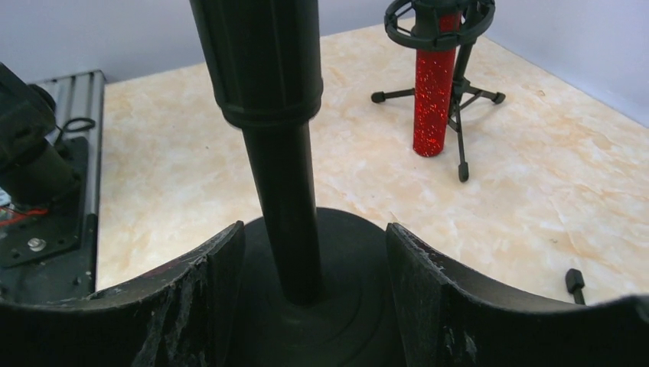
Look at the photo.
(1) Of the two, point x=334, y=41 and point x=325, y=316, which is closest to the camera? Answer in JSON.
Solution: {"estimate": "point x=325, y=316"}
(2) What depth does the camera see point x=60, y=284 at (millimeters)? Answer in JSON.
Solution: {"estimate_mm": 318}
(3) Determine the additional camera distance of point x=409, y=343 over point x=605, y=321. [millimeters] Answer in JSON.
Solution: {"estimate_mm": 72}
